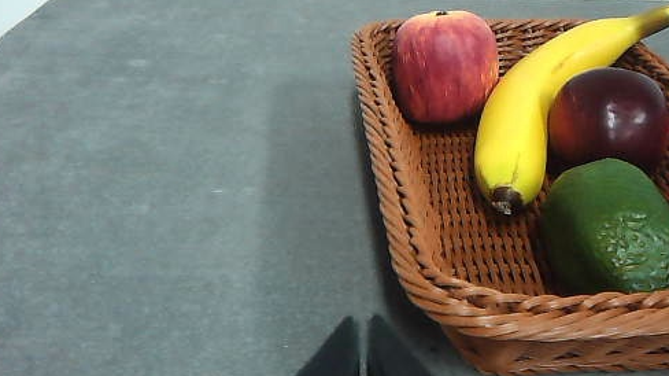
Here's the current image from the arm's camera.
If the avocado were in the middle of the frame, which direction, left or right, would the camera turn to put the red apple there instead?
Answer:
left
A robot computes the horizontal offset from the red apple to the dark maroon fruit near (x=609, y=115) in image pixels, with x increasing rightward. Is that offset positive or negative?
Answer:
positive
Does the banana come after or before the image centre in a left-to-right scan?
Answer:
after
